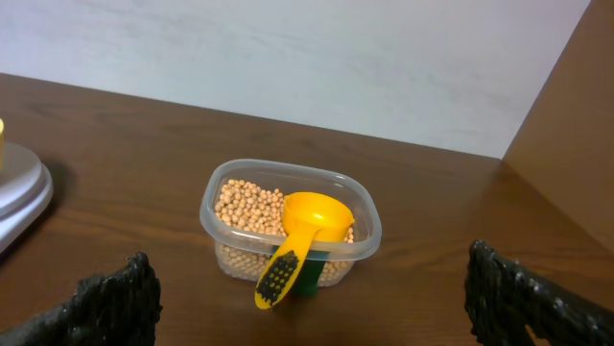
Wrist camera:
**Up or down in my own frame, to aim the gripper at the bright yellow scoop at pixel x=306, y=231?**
down

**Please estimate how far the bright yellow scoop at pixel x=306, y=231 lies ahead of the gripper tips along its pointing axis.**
13.7 centimetres

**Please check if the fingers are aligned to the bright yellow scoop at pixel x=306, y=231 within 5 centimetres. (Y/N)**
N

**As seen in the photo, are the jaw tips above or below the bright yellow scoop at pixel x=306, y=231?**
below

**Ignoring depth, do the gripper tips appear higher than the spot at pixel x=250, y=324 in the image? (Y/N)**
Y

